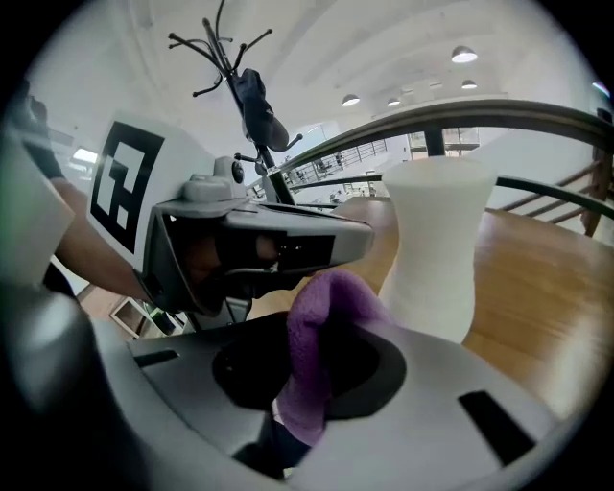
pixel (271, 174) depth value - 0.472m
lens-to-pixel (214, 246) distance - 0.064m
farther object (pixel (267, 312) | pixel (279, 133)) - pixel (279, 133)
pixel (311, 229) camera distance - 0.077m
farther from camera (pixel (356, 206) vs pixel (271, 230)) - pixel (356, 206)
